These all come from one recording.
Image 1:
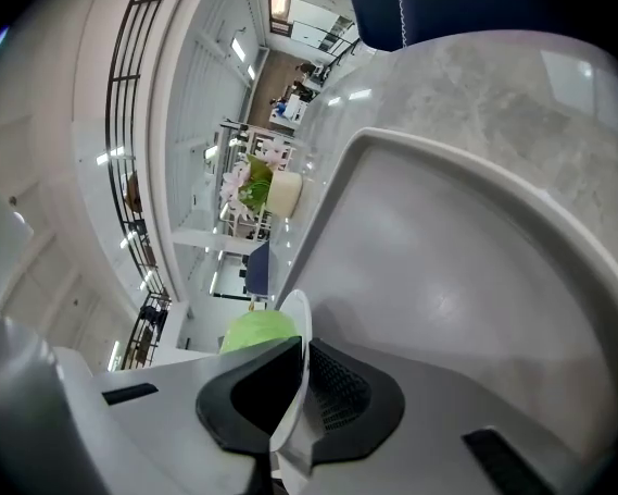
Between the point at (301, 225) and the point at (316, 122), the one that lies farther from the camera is the point at (316, 122).
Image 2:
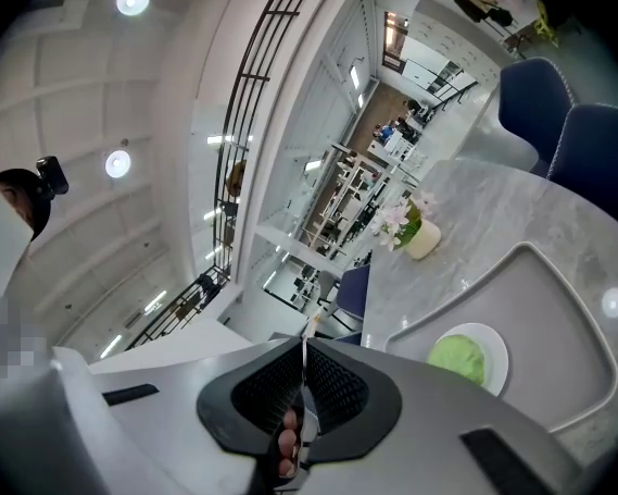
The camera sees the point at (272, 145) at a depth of two hundred thirty-two centimetres.
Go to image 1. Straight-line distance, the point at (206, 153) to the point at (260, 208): three hundred ninety-nine centimetres.
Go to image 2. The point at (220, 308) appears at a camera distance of three hundred eighty-three centimetres.
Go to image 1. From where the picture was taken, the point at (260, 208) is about forty centimetres away.
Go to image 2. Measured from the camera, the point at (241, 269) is four hundred twenty-eight centimetres away.
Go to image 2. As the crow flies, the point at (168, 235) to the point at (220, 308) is three hundred fifty-two centimetres.
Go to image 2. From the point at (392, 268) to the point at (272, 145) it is two hundred fifty-eight centimetres.
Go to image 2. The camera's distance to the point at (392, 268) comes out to sixty-one centimetres.
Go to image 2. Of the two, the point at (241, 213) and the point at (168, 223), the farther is the point at (168, 223).
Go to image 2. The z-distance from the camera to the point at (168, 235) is four hundred seventy-three centimetres.
